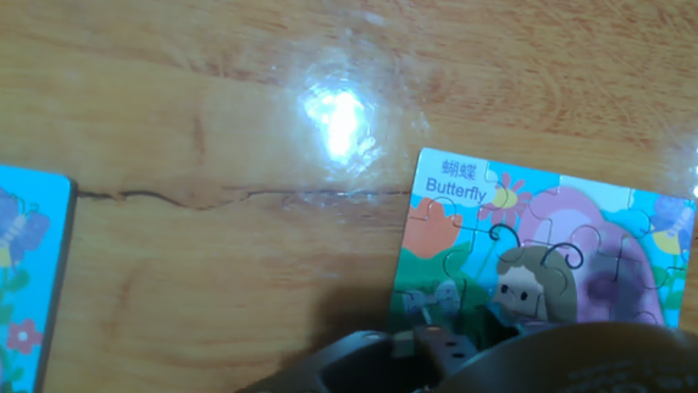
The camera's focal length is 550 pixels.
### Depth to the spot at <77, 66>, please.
Looks like 22.5 cm.

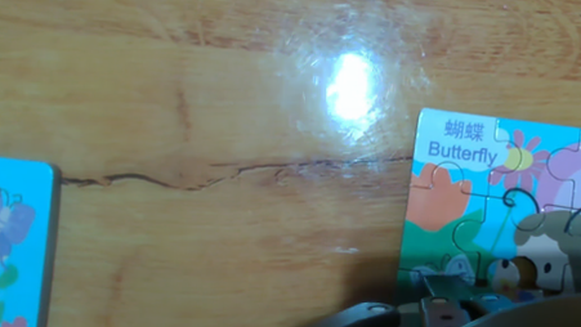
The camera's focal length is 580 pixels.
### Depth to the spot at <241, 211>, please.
Looks like 22.2 cm.

